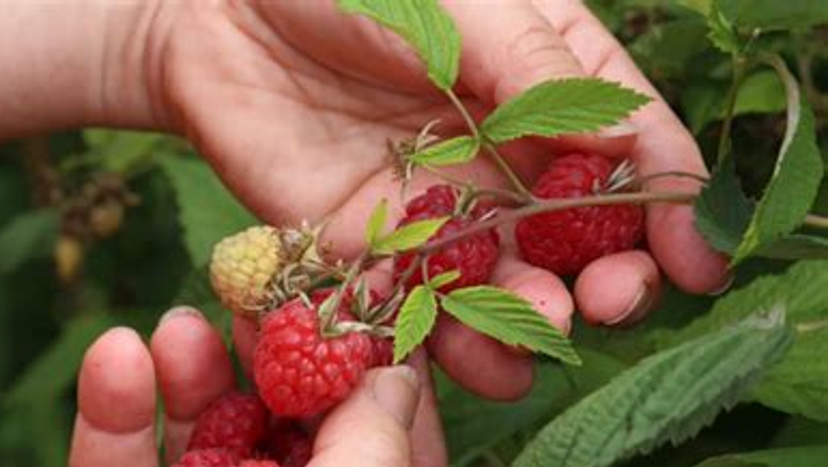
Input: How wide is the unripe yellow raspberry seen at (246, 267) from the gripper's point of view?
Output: 1.1 centimetres
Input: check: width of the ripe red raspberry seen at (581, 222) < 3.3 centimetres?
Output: Yes
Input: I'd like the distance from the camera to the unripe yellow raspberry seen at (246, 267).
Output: 41.5 centimetres
